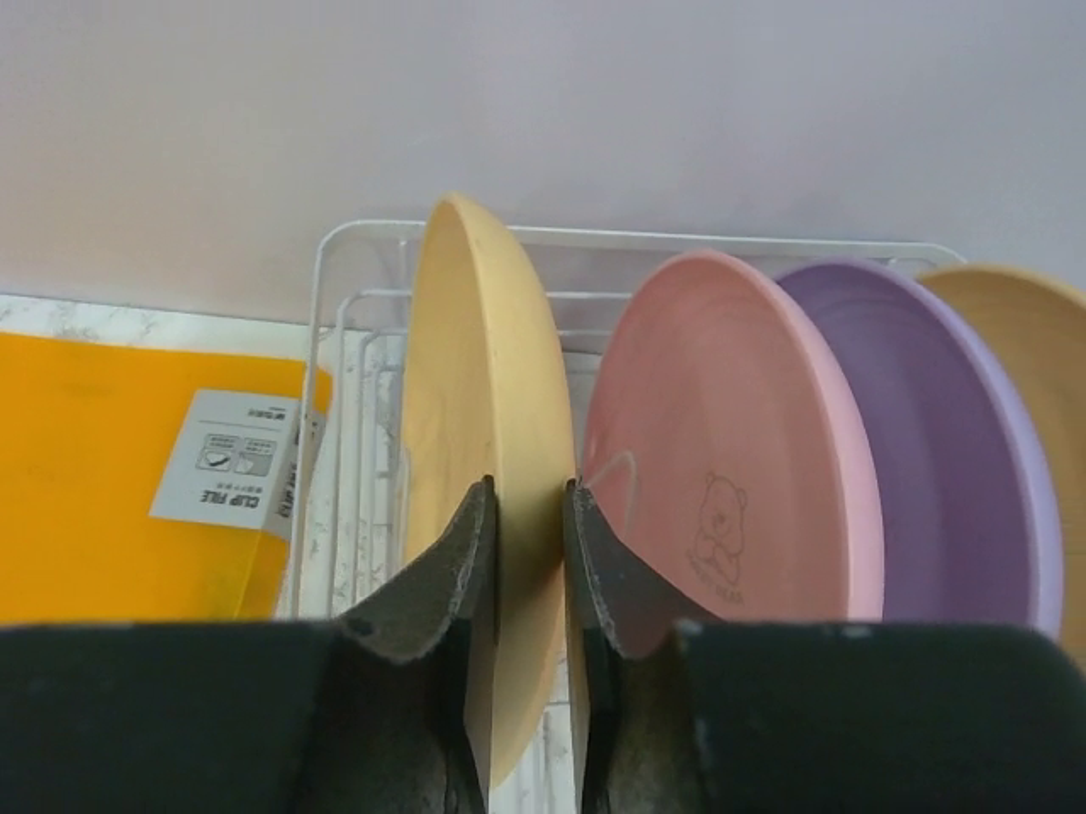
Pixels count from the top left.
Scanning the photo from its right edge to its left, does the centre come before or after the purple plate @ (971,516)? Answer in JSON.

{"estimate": "after"}

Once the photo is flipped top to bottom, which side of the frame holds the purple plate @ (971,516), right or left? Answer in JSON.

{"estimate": "right"}

